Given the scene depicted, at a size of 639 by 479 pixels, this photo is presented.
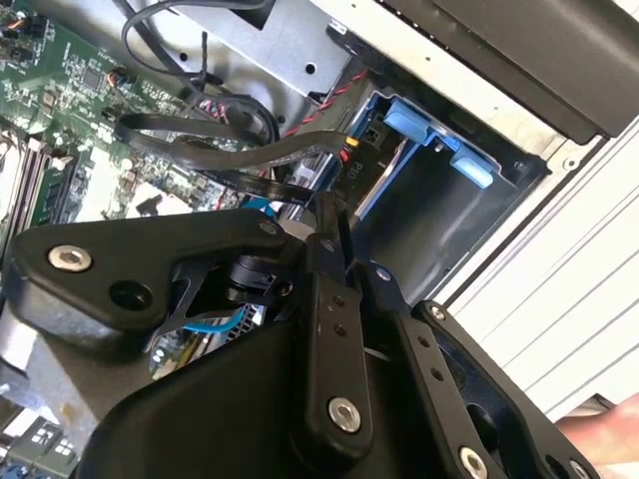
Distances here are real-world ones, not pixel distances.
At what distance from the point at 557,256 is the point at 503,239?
0.209 metres

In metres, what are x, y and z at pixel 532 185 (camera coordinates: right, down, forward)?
(0.077, -0.019, 0.140)

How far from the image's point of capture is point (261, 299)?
0.115 meters

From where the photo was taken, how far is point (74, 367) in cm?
6.7

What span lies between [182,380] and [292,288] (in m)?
0.053

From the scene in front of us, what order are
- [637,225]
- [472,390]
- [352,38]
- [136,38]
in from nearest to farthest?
[472,390] → [352,38] → [136,38] → [637,225]

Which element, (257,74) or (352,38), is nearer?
(352,38)

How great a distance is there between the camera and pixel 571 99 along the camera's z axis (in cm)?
12.1

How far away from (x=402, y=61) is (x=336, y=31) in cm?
4.0

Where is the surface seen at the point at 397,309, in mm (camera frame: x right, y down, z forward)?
(21, 19, 106)

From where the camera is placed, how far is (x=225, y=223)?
10.5 centimetres

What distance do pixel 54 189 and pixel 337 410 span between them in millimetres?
320

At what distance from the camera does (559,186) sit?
0.440 ft

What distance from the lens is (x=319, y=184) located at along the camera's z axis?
16.9 centimetres

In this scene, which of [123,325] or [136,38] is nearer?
[123,325]

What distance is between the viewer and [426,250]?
20.1cm

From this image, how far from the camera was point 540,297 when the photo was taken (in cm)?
33.6

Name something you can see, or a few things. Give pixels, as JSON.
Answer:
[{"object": "flat black disk wire", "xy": [218, 158]}]
